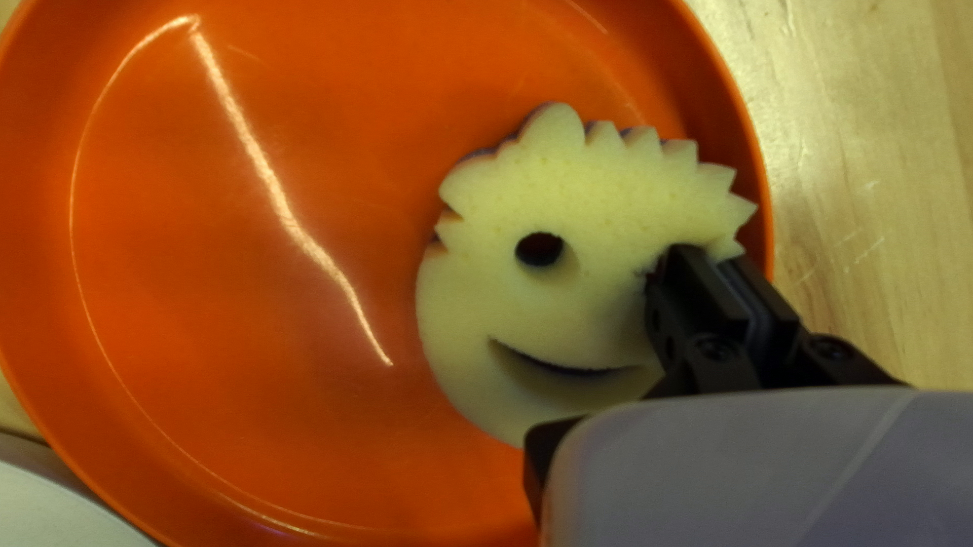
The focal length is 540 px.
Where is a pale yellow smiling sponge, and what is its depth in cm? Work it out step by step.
Position in the image: (532, 329)
Opposite edges: (462, 414), (651, 128)
Apparent span = sqrt((651 - 462)^2 + (414 - 128)^2) = 343 px
Physical span: about 10.2 cm
Distance = focal length * physical span / apparent span = 540 * 10.2 / 343 = 16.1 cm
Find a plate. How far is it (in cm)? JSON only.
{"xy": [238, 133], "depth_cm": 17.4}
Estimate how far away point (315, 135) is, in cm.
17.5
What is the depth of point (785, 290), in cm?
19.7
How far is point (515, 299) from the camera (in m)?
0.16
